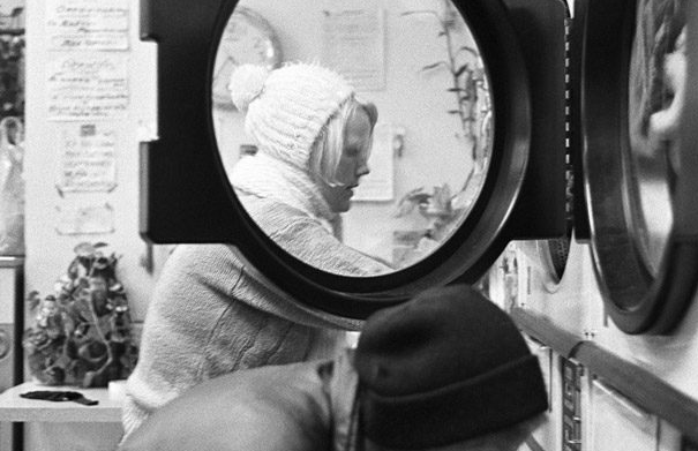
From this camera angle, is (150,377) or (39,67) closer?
(150,377)

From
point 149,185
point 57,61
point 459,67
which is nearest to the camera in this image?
point 149,185

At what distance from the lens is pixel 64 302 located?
12.5 feet

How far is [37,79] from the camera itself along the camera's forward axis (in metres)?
4.02

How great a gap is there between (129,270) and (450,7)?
2.57m

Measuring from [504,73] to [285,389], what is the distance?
60 centimetres

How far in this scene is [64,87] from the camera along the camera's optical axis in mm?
4000

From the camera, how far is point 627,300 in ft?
4.05

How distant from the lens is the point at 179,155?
1.41 meters

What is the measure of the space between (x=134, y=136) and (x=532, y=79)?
2.73 m

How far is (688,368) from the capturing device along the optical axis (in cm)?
101

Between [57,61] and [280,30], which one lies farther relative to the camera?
[57,61]

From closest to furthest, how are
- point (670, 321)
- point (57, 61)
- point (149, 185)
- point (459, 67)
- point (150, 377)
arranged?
point (670, 321) < point (149, 185) < point (150, 377) < point (459, 67) < point (57, 61)

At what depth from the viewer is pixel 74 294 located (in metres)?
3.84

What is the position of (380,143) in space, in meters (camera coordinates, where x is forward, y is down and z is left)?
(3.71, -0.30, -0.11)

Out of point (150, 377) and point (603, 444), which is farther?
point (150, 377)

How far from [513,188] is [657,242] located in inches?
13.5

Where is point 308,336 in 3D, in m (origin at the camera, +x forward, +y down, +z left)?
(1.77, 0.19, 0.07)

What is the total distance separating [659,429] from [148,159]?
0.74 m

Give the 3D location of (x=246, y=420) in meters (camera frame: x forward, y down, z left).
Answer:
(1.14, 0.21, 0.11)

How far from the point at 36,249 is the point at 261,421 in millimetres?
3115

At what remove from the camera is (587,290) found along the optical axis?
1515 millimetres

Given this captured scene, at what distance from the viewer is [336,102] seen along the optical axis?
1.80 m
